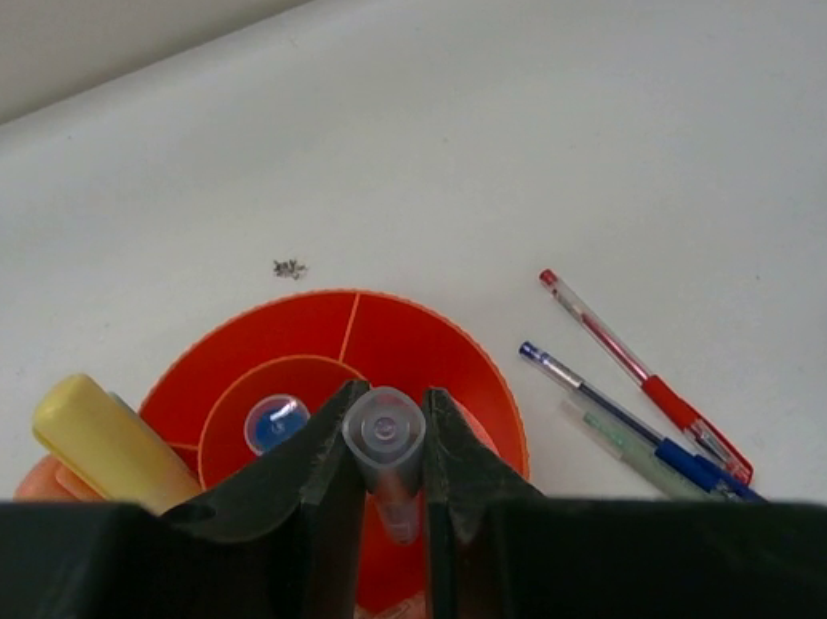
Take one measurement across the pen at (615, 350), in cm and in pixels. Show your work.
Real size ≈ 14.6 cm
Edge pixels: (539, 277), (750, 479)
Size in pixels = sqrt((750 - 539)^2 + (479 - 277)^2) = 292 px
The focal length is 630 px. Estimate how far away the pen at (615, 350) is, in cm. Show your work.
Depth = focal length * real size / size in pixels = 630 * 14.6 / 292 = 31.5 cm
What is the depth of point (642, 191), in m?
0.381
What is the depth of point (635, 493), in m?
0.289
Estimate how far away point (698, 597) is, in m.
0.031
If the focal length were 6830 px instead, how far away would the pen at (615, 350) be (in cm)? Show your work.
Depth = focal length * real size / size in pixels = 6830 * 14.6 / 292 = 341.5 cm
